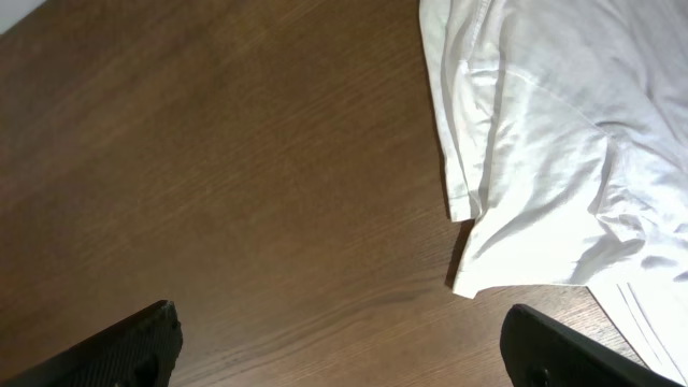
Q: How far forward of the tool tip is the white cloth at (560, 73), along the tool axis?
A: 0.227 metres
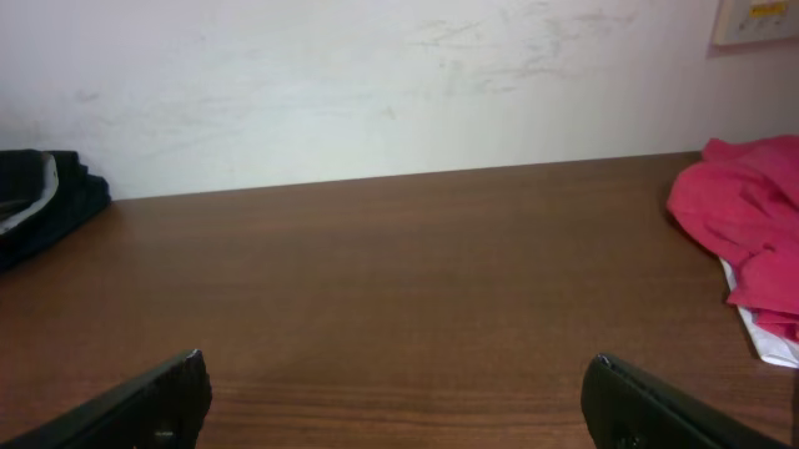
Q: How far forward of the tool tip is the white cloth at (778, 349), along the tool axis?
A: 0.145 metres
